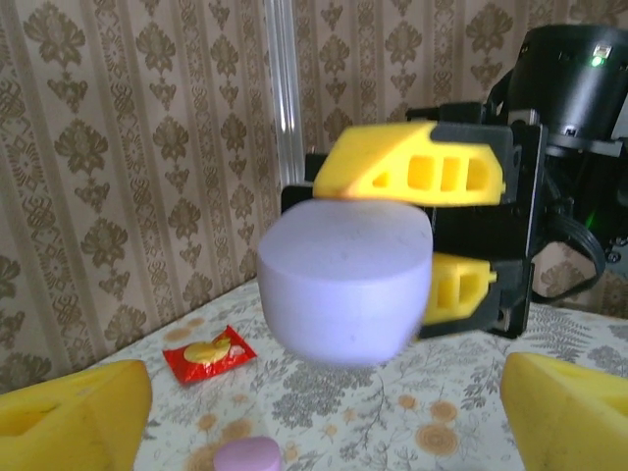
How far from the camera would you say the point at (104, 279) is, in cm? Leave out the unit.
55.1
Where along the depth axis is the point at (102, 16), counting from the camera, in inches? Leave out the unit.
20.2
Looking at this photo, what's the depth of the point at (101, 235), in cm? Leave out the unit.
54.2
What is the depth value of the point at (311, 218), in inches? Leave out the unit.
3.8
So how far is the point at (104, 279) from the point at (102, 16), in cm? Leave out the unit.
36.3
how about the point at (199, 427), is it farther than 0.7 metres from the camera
nope
